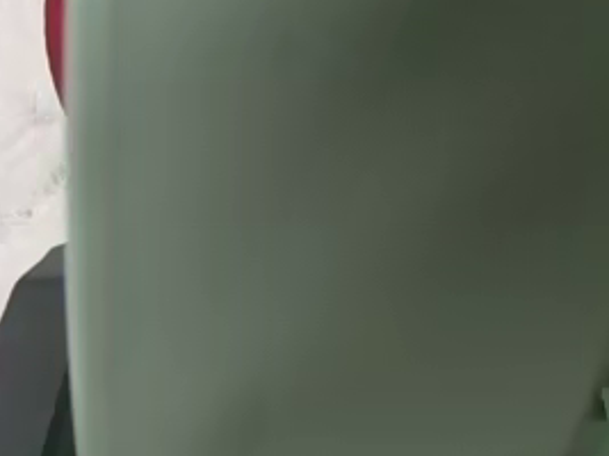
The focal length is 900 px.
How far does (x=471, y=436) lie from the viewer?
0.057 metres

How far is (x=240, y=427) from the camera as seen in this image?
0.184ft

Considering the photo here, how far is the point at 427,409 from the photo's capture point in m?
0.057

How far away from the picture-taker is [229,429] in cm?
5.6

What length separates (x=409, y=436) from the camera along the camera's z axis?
0.057 m

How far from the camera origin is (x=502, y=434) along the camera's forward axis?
5.8 cm
